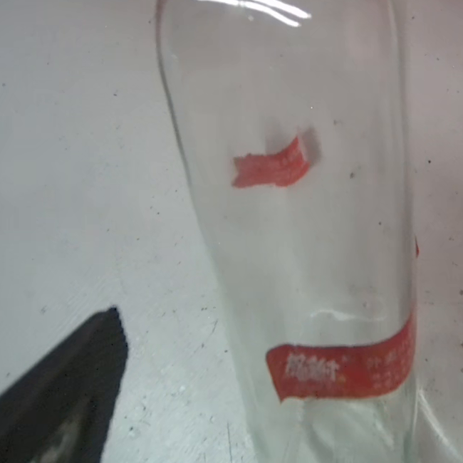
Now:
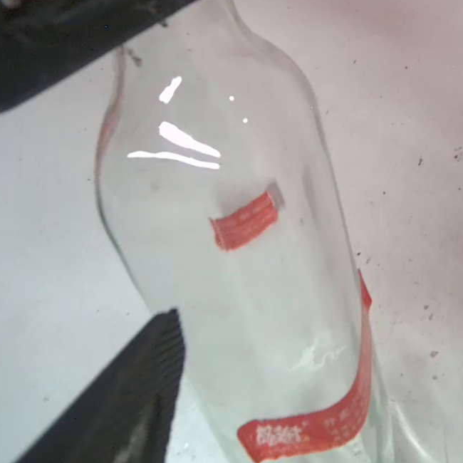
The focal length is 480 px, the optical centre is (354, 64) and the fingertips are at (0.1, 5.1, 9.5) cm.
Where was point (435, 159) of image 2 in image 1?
out of view
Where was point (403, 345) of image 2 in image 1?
[430, 329]
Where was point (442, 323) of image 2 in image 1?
out of view
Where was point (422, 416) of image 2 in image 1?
[444, 408]
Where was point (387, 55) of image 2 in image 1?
[450, 15]
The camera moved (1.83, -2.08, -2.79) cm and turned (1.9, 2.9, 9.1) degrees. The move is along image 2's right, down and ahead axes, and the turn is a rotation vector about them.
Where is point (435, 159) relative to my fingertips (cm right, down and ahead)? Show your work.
Same point in image 1: out of view, so can't triangulate
Estimated depth ≈ 29.5 cm
Right of the camera ≈ 5.0 cm
Down from the camera ≈ 5.5 cm
Offset = (right, down, depth) − fingertips = (5.0, 5.5, 29.5) − (0.1, 5.1, 9.5) = (4.9, 0.4, 20.0) cm
Would the fingertips close on that exact spot? no
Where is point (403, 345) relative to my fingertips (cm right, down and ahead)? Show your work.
Same point in image 1: (430, 329)
Lens distortion: small
Without the rotation = (430, 329) rotated by (-1.9, -2.9, -9.1) degrees = (449, 334)
Shift in x = 449 − 403 = 46 px
Pixels from centre = 449 − 354 = 95 px
Depth = (focal length × move right − pixels from centre × move ahead) / shift = (480 × 1.83 − 95 × (-2.79)) / 46 = (878.4 − (-265.05)) / 46 = 1143.45 / 46 = 24.9 cm
Right of the camera ≈ 2.5 cm
Down from the camera ≈ 13.7 cm
Offset = (right, down, depth) − fingertips = (2.5, 13.7, 24.9) − (0.1, 5.1, 9.5) = (2.4, 8.6, 15.4) cm
Would the fingertips close on that exact spot? no
